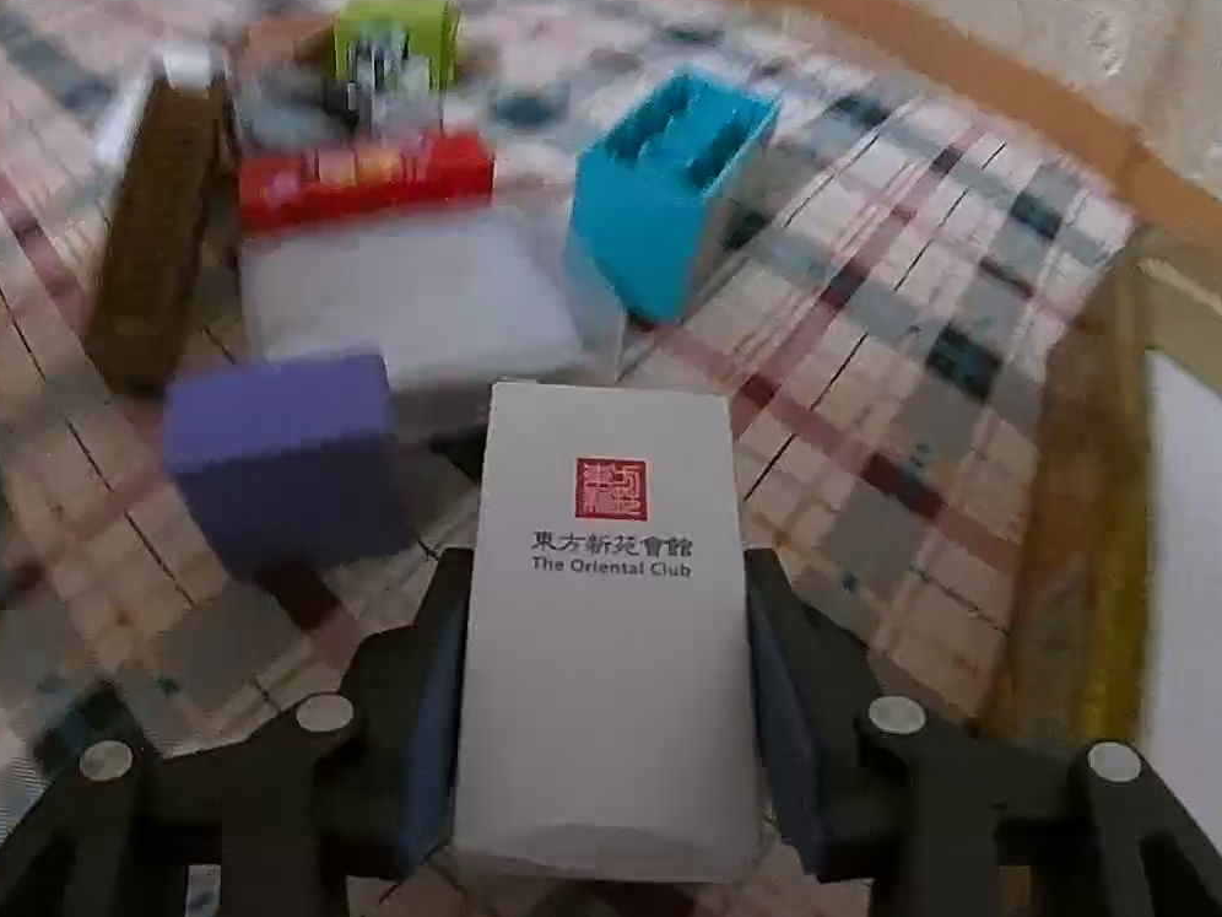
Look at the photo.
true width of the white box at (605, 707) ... 3.9 centimetres
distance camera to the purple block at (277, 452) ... 10.7 centimetres
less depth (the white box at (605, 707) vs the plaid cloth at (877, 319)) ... The white box
